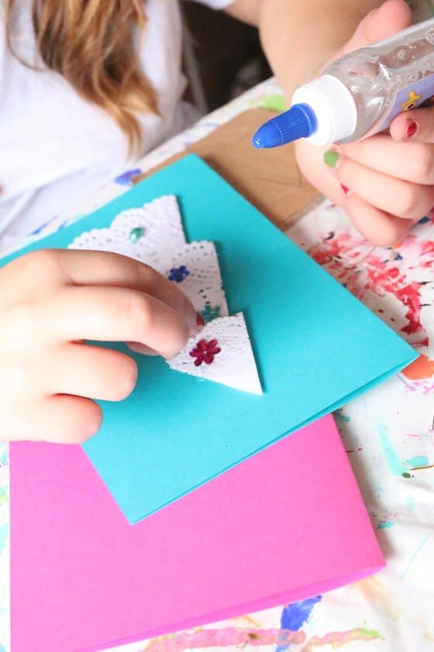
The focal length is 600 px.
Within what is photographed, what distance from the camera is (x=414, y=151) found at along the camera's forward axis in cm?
39

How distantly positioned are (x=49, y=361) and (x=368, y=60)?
256mm

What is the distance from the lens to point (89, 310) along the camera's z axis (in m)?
0.33

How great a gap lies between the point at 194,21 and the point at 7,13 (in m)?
0.64

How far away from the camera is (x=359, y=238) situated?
1.58 ft

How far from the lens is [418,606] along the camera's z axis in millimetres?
310

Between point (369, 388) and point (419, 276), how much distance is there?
0.35 ft

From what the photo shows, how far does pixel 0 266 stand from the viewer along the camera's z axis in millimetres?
576

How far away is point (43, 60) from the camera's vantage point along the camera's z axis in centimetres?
62

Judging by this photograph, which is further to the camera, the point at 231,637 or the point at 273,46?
the point at 273,46

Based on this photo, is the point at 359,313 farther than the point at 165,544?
Yes

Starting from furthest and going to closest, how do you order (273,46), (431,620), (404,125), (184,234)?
(273,46), (184,234), (404,125), (431,620)

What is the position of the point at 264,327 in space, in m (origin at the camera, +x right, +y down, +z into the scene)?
(0.03, 0.00, 0.43)

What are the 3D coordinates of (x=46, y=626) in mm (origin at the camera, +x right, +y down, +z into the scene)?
(-98, 174, 346)

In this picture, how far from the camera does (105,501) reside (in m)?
0.38

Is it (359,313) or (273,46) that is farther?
(273,46)

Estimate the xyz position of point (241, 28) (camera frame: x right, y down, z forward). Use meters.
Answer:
(0.05, -0.65, 1.30)

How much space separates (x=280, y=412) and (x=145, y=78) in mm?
464

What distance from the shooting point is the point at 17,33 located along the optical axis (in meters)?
0.60

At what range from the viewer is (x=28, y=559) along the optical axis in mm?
373

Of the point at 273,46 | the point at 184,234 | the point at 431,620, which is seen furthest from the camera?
the point at 273,46

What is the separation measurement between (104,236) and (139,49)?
0.26 metres

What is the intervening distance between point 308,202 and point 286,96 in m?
0.13
